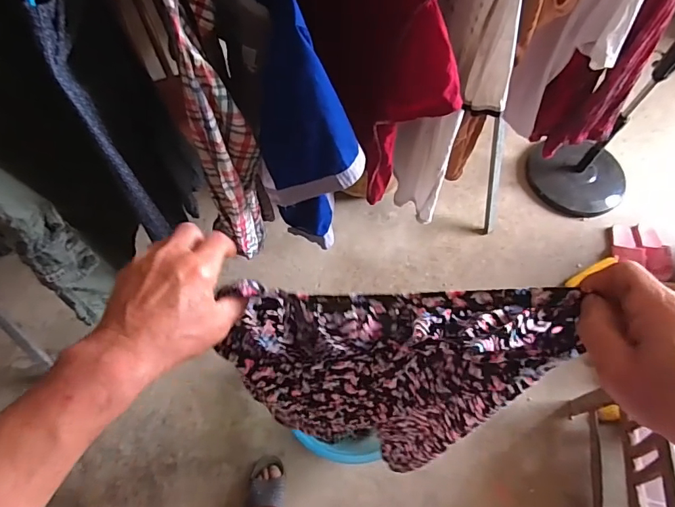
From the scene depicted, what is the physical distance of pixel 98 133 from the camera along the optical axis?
1.703 feet

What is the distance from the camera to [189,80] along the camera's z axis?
50.3 centimetres

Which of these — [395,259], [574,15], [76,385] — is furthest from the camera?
[395,259]

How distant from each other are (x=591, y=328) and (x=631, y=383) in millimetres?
41

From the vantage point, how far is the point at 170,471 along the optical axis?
4.283 ft

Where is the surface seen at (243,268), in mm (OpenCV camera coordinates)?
(-335, 53, 1581)

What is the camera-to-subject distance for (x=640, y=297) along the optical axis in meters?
0.276

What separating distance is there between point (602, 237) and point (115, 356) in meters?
1.814

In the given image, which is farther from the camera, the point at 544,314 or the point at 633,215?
the point at 633,215

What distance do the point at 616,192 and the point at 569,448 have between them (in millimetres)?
1058

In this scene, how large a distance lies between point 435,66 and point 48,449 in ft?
1.842

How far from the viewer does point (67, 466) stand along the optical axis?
0.922ft

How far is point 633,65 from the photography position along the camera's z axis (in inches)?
31.13

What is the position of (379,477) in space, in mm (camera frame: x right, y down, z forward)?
(118, 635, 1263)

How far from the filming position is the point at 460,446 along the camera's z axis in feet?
4.077

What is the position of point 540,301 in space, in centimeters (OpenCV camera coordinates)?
(15.3, 3.6, 33.4)

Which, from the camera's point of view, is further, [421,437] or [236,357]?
[421,437]

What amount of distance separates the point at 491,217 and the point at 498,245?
0.339 ft

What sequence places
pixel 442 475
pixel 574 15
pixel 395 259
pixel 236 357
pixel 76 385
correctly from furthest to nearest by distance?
pixel 395 259
pixel 442 475
pixel 574 15
pixel 236 357
pixel 76 385

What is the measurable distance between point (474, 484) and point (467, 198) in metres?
0.967

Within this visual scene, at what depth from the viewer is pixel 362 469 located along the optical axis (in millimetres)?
1274

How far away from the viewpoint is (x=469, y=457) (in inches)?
48.54

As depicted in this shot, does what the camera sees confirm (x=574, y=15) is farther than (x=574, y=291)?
Yes
